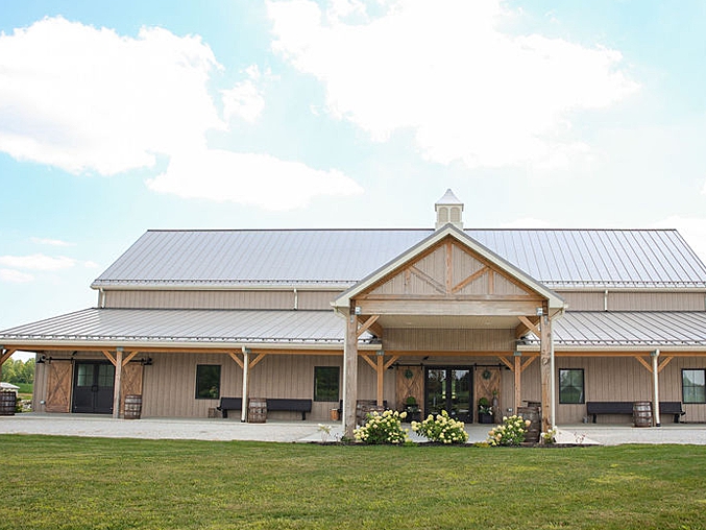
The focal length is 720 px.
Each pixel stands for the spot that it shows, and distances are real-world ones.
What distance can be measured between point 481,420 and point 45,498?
605 inches

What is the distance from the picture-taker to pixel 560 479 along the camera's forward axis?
9140mm

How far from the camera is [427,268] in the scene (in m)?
15.2

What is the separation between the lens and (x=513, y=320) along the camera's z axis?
1788 cm

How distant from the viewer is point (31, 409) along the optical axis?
2587 centimetres

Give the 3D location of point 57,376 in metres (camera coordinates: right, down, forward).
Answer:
(-9.72, 3.70, 24.90)

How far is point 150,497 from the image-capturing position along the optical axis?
8155 mm

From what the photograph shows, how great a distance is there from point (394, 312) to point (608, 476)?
663 centimetres

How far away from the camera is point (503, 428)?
14.2m

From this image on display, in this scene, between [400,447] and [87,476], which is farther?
[400,447]

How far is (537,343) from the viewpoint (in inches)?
775

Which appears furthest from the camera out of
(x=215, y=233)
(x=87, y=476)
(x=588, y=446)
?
(x=215, y=233)

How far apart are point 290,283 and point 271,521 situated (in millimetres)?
19240

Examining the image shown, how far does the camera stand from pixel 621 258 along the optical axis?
26.1 metres

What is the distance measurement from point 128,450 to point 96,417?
35.5 feet

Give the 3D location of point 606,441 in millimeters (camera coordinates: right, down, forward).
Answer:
(5329, 3726, 14744)

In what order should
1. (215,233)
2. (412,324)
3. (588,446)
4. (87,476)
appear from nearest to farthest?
(87,476) → (588,446) → (412,324) → (215,233)

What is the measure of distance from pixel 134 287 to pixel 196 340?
668cm

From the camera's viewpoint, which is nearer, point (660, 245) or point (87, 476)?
point (87, 476)

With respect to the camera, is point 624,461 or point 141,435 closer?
point 624,461

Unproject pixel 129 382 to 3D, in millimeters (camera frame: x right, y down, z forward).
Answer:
(-7105, 3778, 23874)

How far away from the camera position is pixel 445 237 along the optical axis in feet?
49.2

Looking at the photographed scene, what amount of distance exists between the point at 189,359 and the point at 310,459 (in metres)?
13.2
